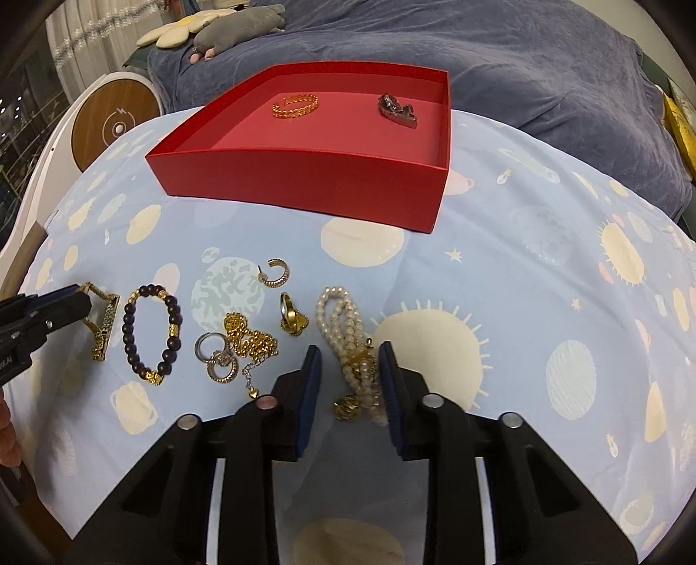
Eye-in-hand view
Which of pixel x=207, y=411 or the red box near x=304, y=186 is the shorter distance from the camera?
pixel x=207, y=411

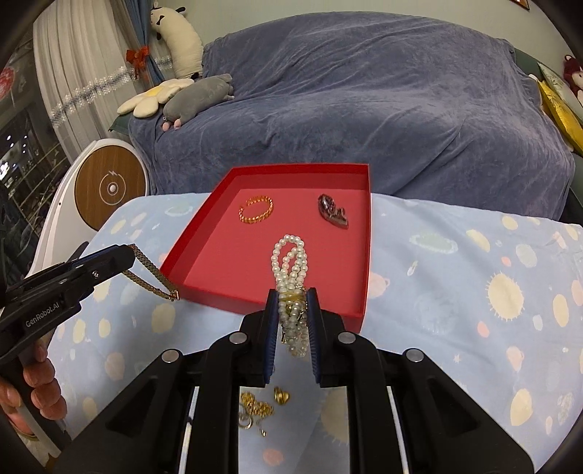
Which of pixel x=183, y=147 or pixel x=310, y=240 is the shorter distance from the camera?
pixel x=310, y=240

